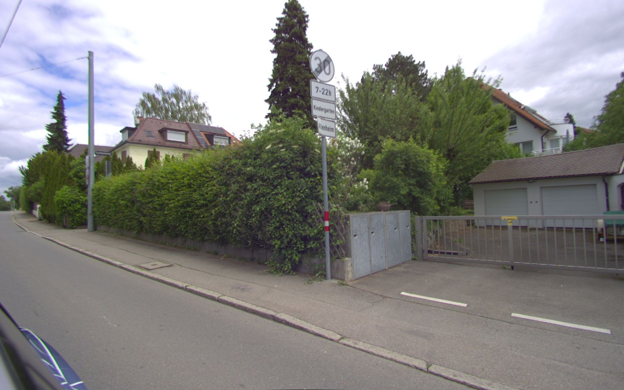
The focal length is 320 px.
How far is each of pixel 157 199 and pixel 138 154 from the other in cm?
2772

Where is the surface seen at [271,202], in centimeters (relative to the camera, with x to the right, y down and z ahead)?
(-73, 17, 660)

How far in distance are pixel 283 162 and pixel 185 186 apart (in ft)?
13.3

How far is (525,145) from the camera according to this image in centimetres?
2771

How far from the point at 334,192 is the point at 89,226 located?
19.5m

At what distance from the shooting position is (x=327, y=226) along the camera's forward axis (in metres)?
5.93

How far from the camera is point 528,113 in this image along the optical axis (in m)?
28.8

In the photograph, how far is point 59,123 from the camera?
44.6 m

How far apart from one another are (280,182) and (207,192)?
2.71 meters

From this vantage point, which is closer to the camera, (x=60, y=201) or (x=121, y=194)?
(x=121, y=194)

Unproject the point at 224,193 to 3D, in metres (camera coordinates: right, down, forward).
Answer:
(-2.01, 0.00, 7.88)

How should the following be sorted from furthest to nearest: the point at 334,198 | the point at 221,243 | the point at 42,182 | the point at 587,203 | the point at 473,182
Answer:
1. the point at 42,182
2. the point at 473,182
3. the point at 587,203
4. the point at 221,243
5. the point at 334,198

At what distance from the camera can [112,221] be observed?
1424 centimetres

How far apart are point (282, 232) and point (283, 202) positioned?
64 centimetres

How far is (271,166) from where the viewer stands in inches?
274

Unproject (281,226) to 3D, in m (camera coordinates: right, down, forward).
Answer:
(-0.53, 0.65, 6.67)

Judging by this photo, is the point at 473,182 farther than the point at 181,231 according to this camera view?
Yes

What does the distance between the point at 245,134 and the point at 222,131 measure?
3977 cm

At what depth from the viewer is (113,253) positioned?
32.9 ft

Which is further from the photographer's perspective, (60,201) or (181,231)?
(60,201)

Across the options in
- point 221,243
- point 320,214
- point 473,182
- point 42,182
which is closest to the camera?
point 320,214

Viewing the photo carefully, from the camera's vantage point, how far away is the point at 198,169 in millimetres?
9134

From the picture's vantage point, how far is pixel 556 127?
27.1 m
